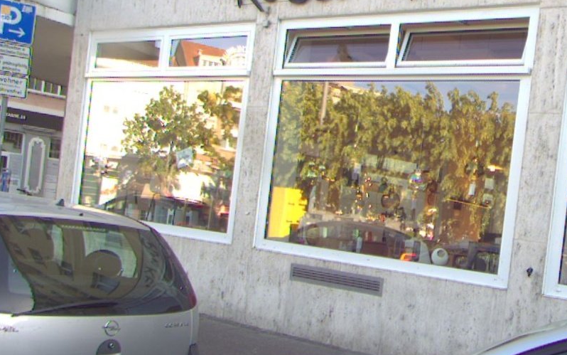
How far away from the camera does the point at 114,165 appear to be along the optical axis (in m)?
11.4

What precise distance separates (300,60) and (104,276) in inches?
204

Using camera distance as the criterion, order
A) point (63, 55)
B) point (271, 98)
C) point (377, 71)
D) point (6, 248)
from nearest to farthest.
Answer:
point (6, 248) → point (377, 71) → point (271, 98) → point (63, 55)

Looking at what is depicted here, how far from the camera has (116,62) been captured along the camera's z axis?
11261 millimetres

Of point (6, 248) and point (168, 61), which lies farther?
point (168, 61)

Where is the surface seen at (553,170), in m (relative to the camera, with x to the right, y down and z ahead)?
(2.44, -0.08, 6.08)

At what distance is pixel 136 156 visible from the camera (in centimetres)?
1167

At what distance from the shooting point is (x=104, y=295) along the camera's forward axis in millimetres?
3866

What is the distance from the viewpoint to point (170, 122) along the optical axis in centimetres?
1209

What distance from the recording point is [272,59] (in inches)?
337

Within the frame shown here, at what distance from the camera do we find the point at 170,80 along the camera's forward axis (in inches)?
385

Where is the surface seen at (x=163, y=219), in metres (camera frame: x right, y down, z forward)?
(-1.53, 0.55, 9.75)

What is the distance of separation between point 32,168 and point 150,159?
17404 mm

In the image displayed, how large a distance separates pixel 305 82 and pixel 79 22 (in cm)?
435

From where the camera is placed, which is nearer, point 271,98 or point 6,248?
point 6,248

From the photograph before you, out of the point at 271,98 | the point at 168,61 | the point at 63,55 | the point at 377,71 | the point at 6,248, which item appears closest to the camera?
the point at 6,248

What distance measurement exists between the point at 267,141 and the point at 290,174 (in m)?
0.55

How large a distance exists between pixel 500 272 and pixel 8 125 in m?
23.9

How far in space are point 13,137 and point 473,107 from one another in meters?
21.5

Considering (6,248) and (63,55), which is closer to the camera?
(6,248)

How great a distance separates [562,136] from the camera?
6.05 m

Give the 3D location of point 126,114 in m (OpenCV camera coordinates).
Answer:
(-2.32, -0.90, 11.50)

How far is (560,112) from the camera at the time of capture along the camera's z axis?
6.11 metres
